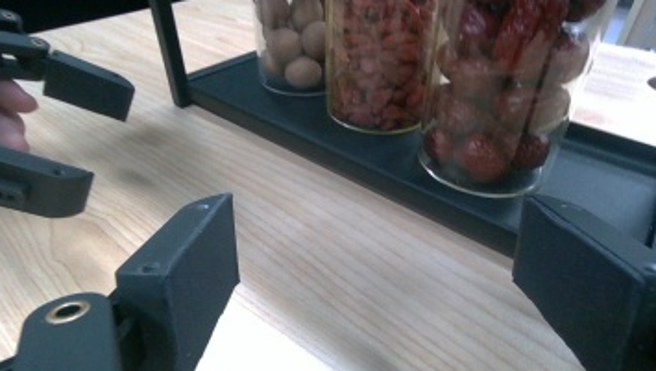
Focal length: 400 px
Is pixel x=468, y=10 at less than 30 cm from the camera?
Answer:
Yep
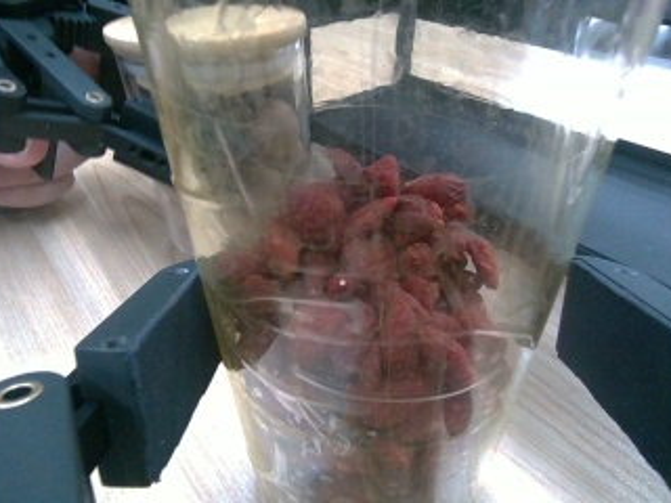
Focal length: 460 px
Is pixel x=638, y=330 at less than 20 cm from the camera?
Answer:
Yep
